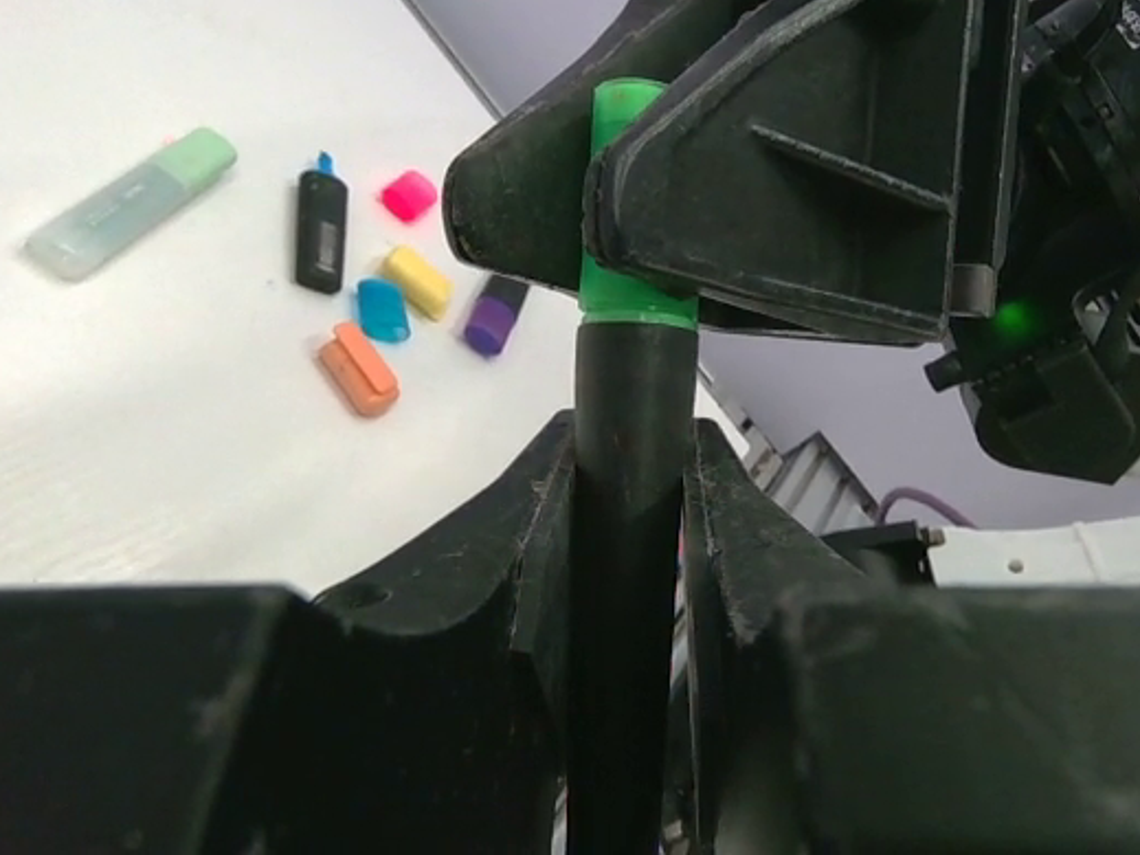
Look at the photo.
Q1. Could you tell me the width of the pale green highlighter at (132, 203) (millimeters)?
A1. 27

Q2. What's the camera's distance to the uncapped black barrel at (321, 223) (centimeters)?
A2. 45.0

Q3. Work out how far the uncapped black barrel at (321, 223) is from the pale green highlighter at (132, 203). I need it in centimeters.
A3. 9.3

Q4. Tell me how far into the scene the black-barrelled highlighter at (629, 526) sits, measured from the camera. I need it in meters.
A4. 0.115

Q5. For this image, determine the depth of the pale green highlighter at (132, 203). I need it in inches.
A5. 14.7

